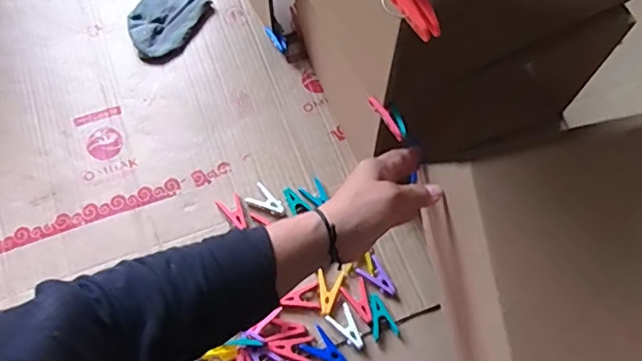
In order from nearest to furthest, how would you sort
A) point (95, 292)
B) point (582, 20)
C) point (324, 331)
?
point (95, 292) < point (582, 20) < point (324, 331)

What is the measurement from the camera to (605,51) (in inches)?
23.70

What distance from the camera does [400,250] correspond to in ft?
2.213

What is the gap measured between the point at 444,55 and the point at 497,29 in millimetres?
54

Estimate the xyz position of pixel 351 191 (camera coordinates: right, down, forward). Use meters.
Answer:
(0.025, 0.009, 0.448)

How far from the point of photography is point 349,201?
0.437m

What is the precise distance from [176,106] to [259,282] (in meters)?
0.404

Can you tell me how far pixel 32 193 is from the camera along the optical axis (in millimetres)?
690

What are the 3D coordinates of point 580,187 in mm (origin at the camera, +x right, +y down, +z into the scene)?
(198, 6, 416)

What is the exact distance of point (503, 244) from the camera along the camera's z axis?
422mm

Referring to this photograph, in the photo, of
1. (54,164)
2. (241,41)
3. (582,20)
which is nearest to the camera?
(582,20)

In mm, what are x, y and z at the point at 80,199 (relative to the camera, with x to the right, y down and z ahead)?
(-301, 24, 684)

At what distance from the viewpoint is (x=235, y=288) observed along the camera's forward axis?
0.402 m

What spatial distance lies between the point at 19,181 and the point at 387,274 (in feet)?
1.572

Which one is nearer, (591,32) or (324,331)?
(591,32)

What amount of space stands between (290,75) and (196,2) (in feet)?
0.585

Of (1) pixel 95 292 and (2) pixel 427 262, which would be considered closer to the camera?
(1) pixel 95 292

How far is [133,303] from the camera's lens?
36.6 centimetres

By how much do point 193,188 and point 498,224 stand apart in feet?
1.357

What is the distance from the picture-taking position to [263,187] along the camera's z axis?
69.9 cm

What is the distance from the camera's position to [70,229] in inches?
26.46

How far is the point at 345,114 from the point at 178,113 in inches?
8.95

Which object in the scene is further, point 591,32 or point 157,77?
point 157,77
